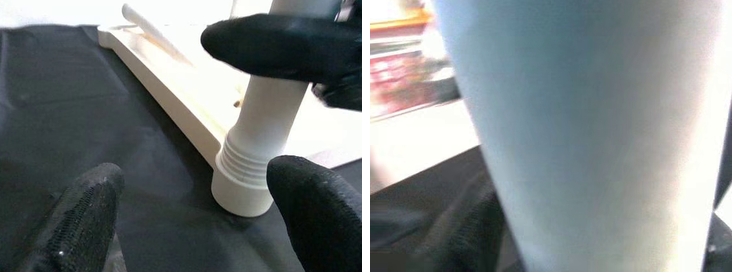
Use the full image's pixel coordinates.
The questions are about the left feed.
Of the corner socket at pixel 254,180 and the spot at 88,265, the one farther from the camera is the corner socket at pixel 254,180.
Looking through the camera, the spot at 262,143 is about 16 centimetres away.
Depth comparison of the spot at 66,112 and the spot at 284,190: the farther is the spot at 66,112.
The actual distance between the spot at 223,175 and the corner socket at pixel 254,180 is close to 2 centimetres.
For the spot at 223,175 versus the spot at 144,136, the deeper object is the spot at 144,136.
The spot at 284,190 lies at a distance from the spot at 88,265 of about 6 centimetres.
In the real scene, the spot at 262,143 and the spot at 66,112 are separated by 23 centimetres, point to point.
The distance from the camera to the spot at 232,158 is 18 centimetres.
